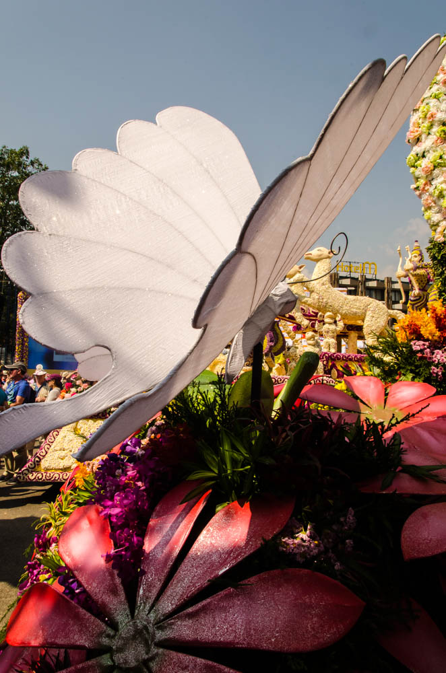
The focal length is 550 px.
Let me know the depth of the large pink petal at [269, 615]. Answer: 5.8 ft
Could you tell me the width of the green leaf at [245, 392]? Answer: 0.6 ft
Tell me if the large pink petal at [269, 615] would slide into a 2 ft opening without touching the sides. Yes or no? Answer: yes
who is bigger, the large pink petal at [269, 615] or the pink flower at [179, 592]? Answer: the pink flower
